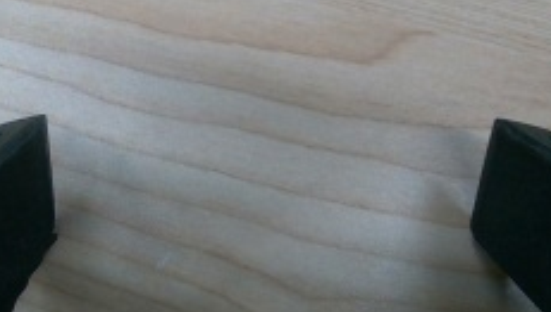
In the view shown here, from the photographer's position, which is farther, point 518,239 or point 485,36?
point 485,36

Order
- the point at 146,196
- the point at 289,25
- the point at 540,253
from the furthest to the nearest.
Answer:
the point at 289,25 > the point at 146,196 > the point at 540,253

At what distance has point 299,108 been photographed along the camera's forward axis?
11.3cm

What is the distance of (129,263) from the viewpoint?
96 millimetres

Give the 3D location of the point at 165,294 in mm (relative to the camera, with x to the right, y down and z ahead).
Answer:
(-20, 25, 94)

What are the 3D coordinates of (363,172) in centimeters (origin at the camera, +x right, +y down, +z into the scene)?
(1.7, 0.3, 10.8)

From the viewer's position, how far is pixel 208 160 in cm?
10.6

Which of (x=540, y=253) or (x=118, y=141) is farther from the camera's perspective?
(x=118, y=141)

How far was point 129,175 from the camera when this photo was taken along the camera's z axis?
10.3 centimetres

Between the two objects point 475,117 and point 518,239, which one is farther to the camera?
point 475,117

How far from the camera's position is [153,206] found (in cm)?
10.1

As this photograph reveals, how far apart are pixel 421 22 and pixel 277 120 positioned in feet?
0.144

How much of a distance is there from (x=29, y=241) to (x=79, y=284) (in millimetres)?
20

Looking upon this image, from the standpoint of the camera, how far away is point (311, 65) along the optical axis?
4.64 inches

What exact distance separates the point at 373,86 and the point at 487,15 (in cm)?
3.6

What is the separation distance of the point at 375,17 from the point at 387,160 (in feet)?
0.122

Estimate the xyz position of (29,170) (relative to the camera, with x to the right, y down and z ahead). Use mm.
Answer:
(-38, 2, 76)

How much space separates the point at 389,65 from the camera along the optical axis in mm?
120

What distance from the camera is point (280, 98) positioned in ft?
0.372

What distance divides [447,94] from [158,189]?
66 millimetres

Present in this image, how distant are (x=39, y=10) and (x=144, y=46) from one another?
0.028m

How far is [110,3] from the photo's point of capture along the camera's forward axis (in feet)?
0.394

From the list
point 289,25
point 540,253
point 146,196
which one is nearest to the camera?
point 540,253
